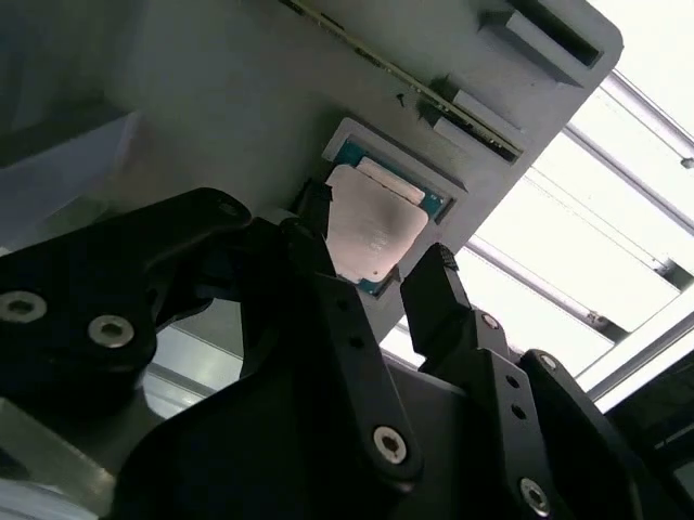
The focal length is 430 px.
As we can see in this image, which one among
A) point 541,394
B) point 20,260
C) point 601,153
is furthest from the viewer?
point 601,153

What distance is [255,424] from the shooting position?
67 millimetres

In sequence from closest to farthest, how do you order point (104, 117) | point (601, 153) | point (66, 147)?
point (66, 147), point (104, 117), point (601, 153)

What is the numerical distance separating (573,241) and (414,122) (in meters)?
0.095

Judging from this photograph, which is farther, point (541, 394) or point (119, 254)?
point (541, 394)

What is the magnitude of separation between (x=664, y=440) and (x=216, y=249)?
5.040 feet

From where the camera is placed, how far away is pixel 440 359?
0.401 feet

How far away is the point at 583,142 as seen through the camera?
0.174m

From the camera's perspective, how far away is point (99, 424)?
0.198 feet

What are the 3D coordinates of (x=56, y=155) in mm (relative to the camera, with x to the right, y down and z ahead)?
(-85, -30, 126)

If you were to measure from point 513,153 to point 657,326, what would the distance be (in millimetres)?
147

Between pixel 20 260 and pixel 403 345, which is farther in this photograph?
pixel 403 345

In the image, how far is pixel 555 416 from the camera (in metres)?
0.102

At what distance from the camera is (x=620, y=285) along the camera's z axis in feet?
0.681

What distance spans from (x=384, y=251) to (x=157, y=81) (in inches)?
4.25

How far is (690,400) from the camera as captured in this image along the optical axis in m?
1.337

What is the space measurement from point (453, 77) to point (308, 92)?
5.4 cm

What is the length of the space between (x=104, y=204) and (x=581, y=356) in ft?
0.812

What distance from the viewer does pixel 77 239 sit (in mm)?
78

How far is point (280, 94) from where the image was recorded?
0.160 meters

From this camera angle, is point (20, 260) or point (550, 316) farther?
point (550, 316)

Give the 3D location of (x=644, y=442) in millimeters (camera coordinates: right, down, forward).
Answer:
(879, 546, 1246)

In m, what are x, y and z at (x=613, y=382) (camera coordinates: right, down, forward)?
(0.150, 0.071, 0.238)
